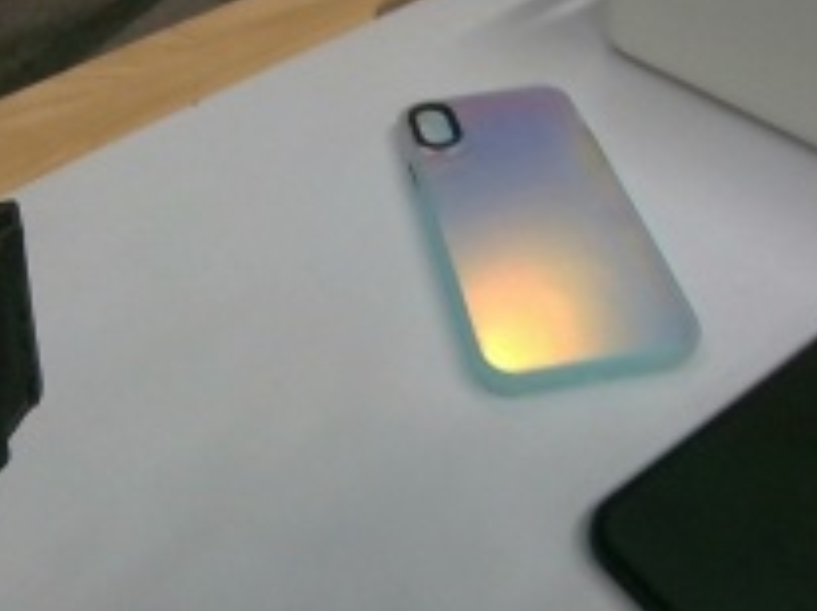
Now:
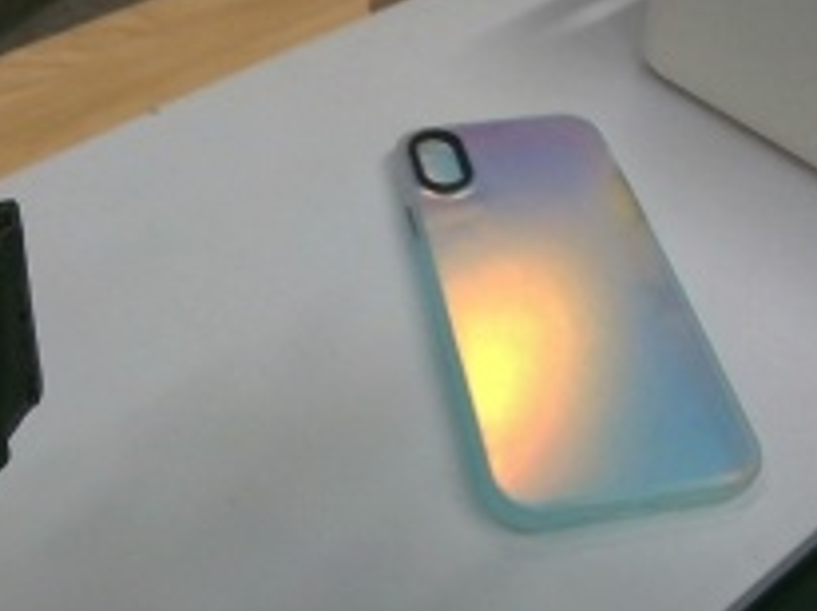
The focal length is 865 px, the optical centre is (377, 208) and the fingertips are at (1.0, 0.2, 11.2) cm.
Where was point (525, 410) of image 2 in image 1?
[508, 306]
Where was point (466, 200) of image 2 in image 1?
[457, 153]
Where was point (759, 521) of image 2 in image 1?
[700, 383]
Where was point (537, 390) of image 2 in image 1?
[518, 291]
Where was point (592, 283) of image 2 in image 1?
[563, 209]
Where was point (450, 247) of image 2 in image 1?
[445, 189]
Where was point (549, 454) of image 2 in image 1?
[528, 334]
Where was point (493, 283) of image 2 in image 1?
[481, 214]
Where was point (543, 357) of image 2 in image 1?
[523, 267]
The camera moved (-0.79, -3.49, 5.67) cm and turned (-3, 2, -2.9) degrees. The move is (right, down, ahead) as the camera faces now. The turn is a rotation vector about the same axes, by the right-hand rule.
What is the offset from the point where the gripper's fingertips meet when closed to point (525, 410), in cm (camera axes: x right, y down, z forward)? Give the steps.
Match in image 1: (508, 306)
Lens distortion: small
Corrected for the turn = (508, 306) rotated by (3, -2, 2.9) degrees = (473, 266)
Disparity in y = 266 - 410 = -144 px
Pixels from centre = 266 - 208 = 58 px
Depth = (focal length · move down - pixels from centre · move ahead) / disparity = (865 · (-3.49) - 58 · 5.67) / (-144) = (-3018.85 - 328.86) / (-144) = -3347.71 / (-144) = 23.2 cm
Right of the camera = (x - centre x) · depth / focal length = (525 - 377) · 23.2 / 865 = 4.0 cm
Down from the camera = (y - centre y) · depth / focal length = (410 - 208) · 23.2 / 865 = 5.4 cm
From the fingertips = (right, down, depth) - fingertips = (4.0, 5.4, 23.2) - (1.0, 0.2, 11.2) = (3.0, 5.2, 12.0) cm
If I closed now, would that point be between the fingertips? no
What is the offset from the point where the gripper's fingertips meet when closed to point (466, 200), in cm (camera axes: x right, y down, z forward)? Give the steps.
Match in image 1: (457, 153)
Lens distortion: small
Corrected for the turn = (457, 153) rotated by (3, -2, 2.9) degrees = (431, 111)
Disparity in y = 111 - 200 = -89 px
Pixels from centre = 111 - 208 = -97 px
Depth = (focal length · move down - pixels from centre · move ahead) / disparity = (865 · (-3.49) - (-97) · 5.67) / (-89) = (-3018.85 - (-549.99)) / (-89) = -2468.86 / (-89) = 27.7 cm
Right of the camera = (x - centre x) · depth / focal length = (466 - 377) · 27.7 / 865 = 2.9 cm
Down from the camera = (y - centre y) · depth / focal length = (200 - 208) · 27.7 / 865 = -0.3 cm
From the fingertips = (right, down, depth) - fingertips = (2.9, -0.3, 27.7) - (1.0, 0.2, 11.2) = (1.9, -0.5, 16.5) cm
If I closed now, would that point be between the fingertips? no
